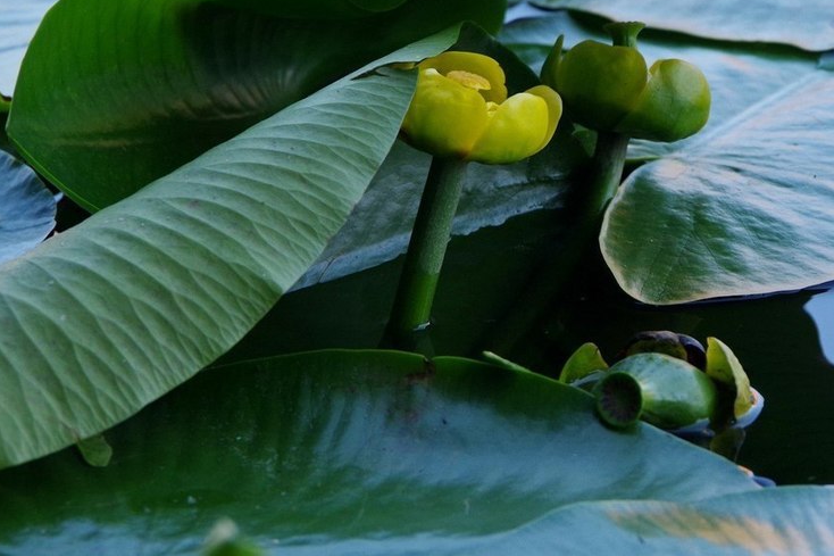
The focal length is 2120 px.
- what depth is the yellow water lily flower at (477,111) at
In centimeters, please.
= 55.0
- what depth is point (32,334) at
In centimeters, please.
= 50.3
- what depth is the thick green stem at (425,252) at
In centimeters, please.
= 57.4
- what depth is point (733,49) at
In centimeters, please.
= 72.2
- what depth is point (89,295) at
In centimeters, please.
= 51.1
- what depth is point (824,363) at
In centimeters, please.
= 58.2
